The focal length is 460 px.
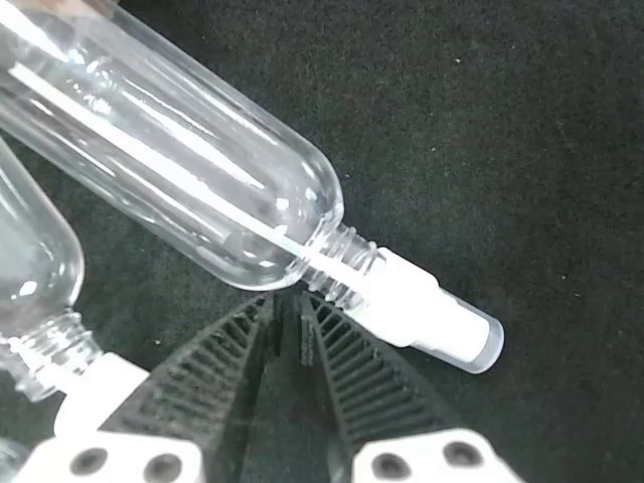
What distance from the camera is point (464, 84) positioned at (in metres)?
0.148

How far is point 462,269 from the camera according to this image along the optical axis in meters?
0.145

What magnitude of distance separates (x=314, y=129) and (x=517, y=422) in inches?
4.40

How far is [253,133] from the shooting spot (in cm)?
13.9

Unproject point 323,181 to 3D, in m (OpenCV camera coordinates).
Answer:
(0.003, -0.017, 0.141)

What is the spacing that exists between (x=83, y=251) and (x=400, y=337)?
0.331 feet

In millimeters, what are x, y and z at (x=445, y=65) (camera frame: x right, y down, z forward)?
(42, -55, 148)

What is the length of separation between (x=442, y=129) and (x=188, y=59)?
0.083m

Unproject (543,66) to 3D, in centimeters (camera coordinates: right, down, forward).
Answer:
(7.4, -5.5, 14.9)

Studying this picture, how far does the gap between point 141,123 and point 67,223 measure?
0.040 meters

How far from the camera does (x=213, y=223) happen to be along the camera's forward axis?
0.136 meters

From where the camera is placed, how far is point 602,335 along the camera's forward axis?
0.145 m

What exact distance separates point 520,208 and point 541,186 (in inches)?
0.39

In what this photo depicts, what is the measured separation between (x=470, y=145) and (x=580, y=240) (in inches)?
1.84

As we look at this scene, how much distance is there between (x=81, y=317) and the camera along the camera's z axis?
0.140m

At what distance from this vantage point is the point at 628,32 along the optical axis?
0.151 meters

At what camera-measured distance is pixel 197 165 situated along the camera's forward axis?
0.438 feet

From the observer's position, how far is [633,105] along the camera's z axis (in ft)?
0.481
